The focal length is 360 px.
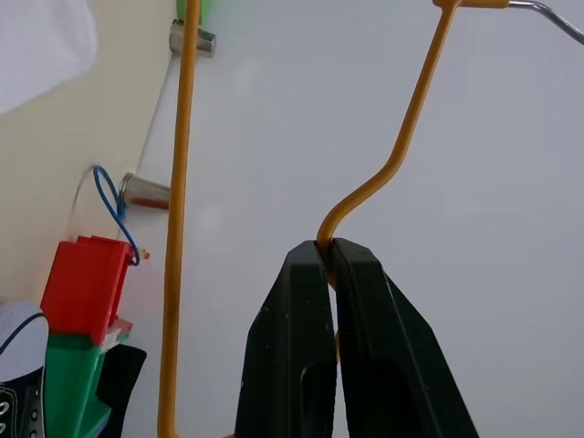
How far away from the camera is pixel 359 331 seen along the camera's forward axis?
0.207 ft

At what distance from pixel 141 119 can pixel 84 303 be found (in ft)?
1.08

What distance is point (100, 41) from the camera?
38.7 centimetres

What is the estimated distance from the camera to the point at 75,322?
0.41m

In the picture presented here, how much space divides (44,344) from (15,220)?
0.12 meters

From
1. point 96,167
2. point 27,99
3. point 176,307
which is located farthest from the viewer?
point 96,167

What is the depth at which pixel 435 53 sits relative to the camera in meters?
0.11

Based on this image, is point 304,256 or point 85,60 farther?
point 85,60

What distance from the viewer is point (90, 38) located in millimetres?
364

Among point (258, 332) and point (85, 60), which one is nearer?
point (258, 332)

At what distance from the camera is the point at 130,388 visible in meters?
0.56

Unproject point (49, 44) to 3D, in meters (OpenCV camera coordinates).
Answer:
(-0.206, -0.148, 0.304)

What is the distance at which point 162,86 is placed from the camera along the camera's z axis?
26.86 inches

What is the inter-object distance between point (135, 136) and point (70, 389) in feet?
1.26

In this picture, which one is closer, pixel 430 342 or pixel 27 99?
pixel 430 342

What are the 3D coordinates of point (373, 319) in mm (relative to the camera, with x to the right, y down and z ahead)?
(15, 18, 64)

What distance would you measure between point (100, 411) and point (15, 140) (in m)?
0.40

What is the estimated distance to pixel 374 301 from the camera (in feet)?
0.22

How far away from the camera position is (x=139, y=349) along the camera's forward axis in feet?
1.93

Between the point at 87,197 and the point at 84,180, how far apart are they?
0.03m

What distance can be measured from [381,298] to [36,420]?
385mm

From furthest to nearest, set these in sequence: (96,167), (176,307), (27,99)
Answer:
1. (96,167)
2. (27,99)
3. (176,307)

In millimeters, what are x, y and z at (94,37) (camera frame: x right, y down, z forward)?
(-204, -187, 371)
